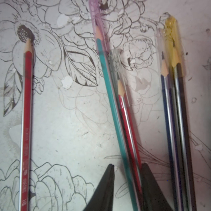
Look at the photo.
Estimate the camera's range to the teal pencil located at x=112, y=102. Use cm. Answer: Around 10.3 cm
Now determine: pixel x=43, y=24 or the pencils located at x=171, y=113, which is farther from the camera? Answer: Pixel x=43, y=24
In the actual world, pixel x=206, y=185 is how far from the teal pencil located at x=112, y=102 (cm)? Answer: Around 10.0 cm
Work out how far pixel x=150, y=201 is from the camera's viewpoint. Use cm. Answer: Around 6.0 cm
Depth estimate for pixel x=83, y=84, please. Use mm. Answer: Around 118 mm
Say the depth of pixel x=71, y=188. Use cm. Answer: Around 12.2 cm
